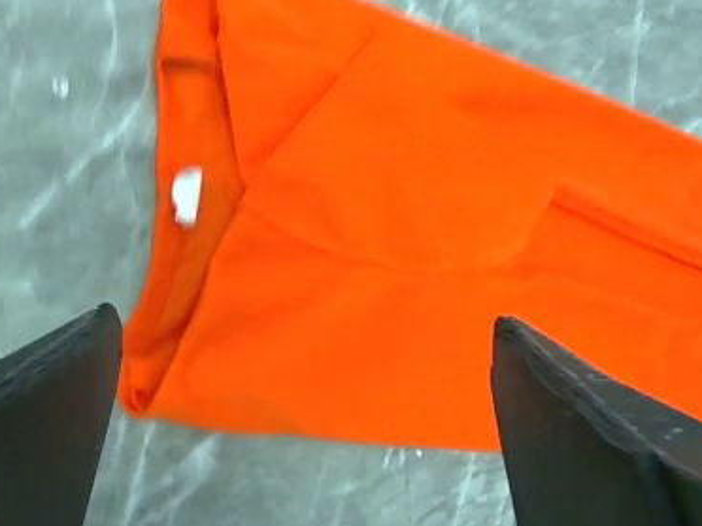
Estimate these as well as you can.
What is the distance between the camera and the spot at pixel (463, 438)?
around 40.7 centimetres
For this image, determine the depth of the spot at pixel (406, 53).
around 41.5 centimetres
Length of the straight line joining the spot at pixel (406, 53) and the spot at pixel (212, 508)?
around 26.1 centimetres
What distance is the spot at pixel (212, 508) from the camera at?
around 33.8 centimetres
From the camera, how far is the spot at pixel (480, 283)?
around 42.0 centimetres
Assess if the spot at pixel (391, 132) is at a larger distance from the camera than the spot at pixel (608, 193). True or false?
false
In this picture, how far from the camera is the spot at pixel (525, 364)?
around 12.5 centimetres
